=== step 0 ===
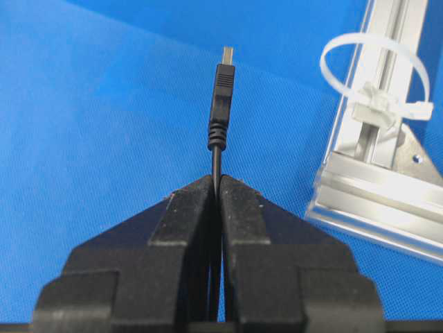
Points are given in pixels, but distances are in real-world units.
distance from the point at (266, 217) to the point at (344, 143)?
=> 12.9 cm
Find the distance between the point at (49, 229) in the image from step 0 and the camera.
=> 23.1 cm
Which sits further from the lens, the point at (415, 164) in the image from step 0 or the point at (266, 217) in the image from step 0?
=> the point at (415, 164) in the image from step 0
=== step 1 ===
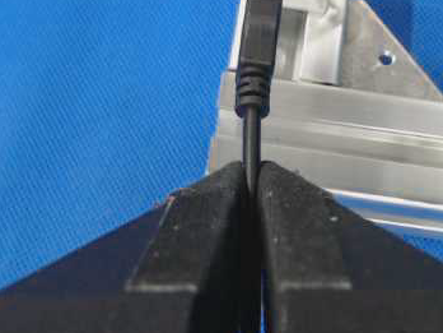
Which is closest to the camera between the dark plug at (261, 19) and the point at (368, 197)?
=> the dark plug at (261, 19)
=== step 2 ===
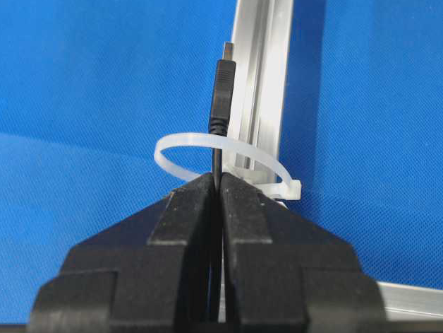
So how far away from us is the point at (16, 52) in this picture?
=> 25.9 cm
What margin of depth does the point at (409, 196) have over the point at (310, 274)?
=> 15.9 cm
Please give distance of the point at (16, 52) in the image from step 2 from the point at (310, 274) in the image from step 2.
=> 24.2 cm
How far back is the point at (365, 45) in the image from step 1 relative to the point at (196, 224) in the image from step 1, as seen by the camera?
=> 11.1 cm
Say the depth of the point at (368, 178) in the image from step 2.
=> 23.5 cm
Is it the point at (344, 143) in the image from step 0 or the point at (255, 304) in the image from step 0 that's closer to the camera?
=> the point at (255, 304) in the image from step 0
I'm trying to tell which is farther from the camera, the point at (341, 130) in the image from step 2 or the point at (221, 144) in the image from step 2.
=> the point at (341, 130) in the image from step 2
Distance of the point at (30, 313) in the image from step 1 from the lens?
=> 7.8 cm
